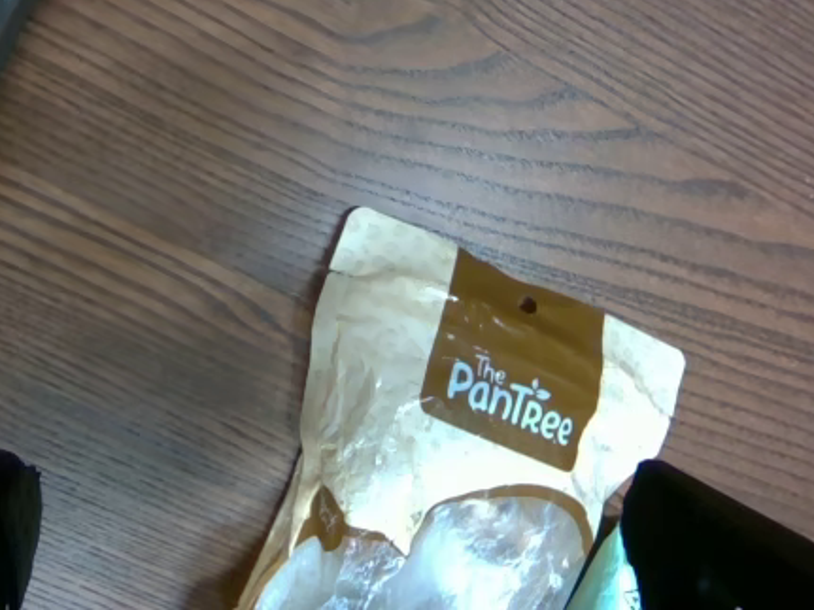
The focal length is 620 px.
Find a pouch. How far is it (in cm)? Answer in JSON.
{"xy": [474, 440], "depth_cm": 21.4}
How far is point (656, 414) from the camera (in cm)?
24.4
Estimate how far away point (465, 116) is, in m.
0.237
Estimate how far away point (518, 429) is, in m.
0.217
